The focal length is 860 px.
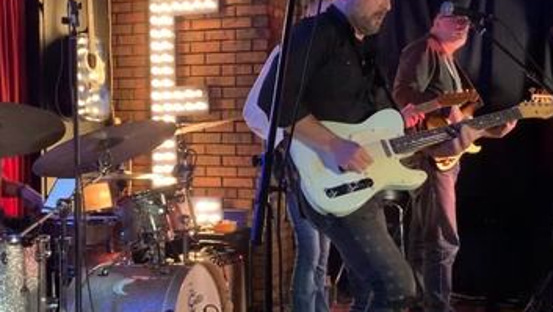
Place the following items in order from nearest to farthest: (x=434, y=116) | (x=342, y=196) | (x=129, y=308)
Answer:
(x=342, y=196)
(x=129, y=308)
(x=434, y=116)

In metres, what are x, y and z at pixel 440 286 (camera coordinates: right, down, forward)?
(0.98, 0.77, 5.09)

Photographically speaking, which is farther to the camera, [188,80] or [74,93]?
[188,80]

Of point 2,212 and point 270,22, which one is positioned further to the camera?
point 270,22

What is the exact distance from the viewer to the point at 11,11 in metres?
5.34

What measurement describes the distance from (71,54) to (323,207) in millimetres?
1163

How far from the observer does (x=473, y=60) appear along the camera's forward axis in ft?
19.8

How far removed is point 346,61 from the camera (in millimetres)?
3105

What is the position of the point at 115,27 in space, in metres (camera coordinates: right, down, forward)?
(-1.18, -0.94, 6.29)

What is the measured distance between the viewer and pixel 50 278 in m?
4.16

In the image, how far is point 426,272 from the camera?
5.13 metres

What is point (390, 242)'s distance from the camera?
10.0ft

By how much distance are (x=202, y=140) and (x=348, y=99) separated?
3018 millimetres

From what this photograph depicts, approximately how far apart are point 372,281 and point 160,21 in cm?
355

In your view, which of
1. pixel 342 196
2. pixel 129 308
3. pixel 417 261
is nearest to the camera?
pixel 342 196

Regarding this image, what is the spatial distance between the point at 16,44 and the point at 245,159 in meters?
1.66

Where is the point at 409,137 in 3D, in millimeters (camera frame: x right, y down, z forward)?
(500, -70, 3228)

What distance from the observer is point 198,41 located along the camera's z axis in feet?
19.6

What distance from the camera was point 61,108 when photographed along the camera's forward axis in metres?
5.56

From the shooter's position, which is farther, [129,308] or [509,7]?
[509,7]

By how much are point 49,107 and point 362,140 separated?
299 centimetres

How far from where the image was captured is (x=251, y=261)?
5.52 m

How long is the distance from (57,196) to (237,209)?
1573 millimetres
